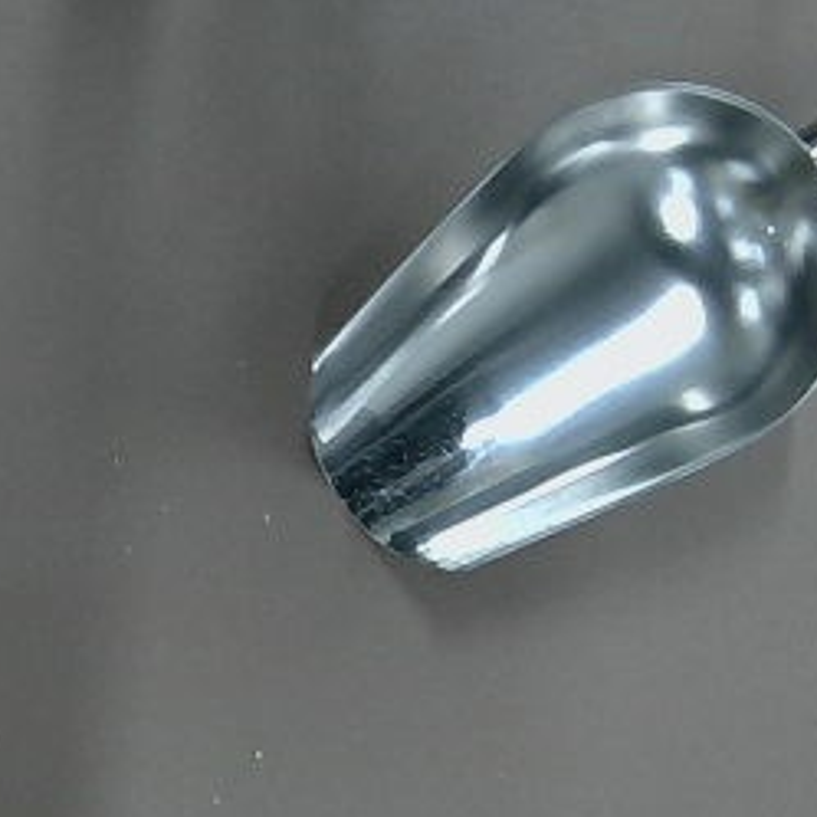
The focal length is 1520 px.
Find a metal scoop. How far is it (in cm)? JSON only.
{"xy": [631, 303], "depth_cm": 40.1}
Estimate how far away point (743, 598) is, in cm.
41.6
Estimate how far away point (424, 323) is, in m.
0.399
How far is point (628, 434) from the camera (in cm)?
39.9
